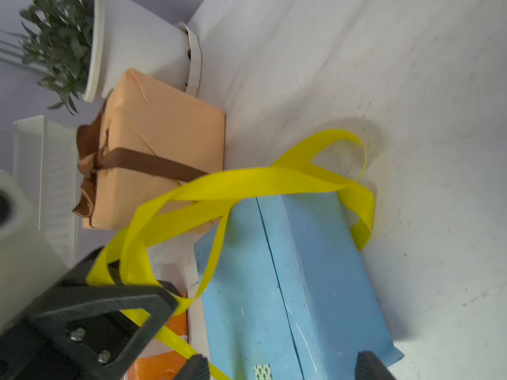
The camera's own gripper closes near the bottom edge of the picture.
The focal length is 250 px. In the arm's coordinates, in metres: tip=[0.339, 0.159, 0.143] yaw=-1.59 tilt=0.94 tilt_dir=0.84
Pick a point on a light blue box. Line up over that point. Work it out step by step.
Light blue box: pixel (294, 295)
Spot straight below the gripper: (408, 310)
Gap right in the picture ≈ -0.039 m
Gap up in the picture ≈ 0.014 m
Picture right, in the arm's axes = (cos(yaw), sin(yaw)) = (cos(-1.59), sin(-1.59)) = (-0.019, -1.000)
Picture up, in the arm's axes = (-sin(yaw), cos(yaw)) = (1.000, -0.019)
Move = gap right × picture right + gap up × picture up = -0.039 × (-0.019, -1.000) + 0.014 × (1.000, -0.019) = (0.015, 0.039) m
New position = tip + move = (0.339, 0.159) + (0.015, 0.039) = (0.354, 0.198) m
Length of the move = √(0.015² + 0.039²) = 0.042 m
Lined up to begin with (within 0.02 m)? 0.042 ≥ 0.02, so no
